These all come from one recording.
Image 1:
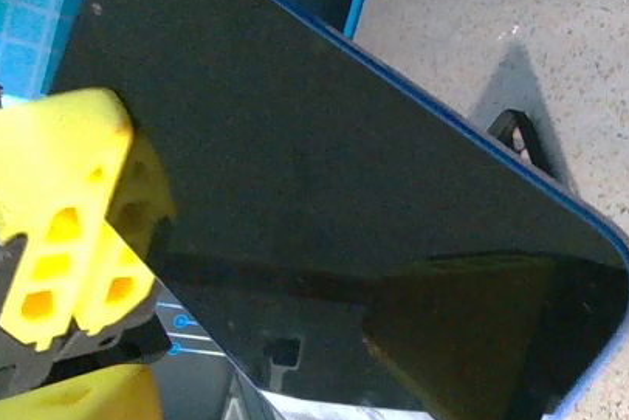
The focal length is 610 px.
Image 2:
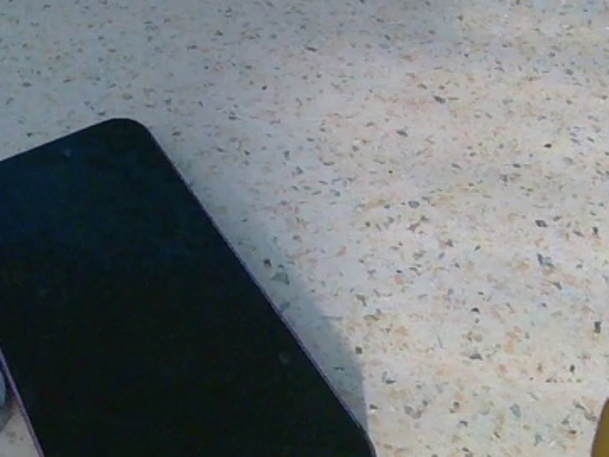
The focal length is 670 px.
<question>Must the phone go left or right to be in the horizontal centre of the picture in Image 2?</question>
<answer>right</answer>
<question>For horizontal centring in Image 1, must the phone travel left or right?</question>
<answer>left</answer>
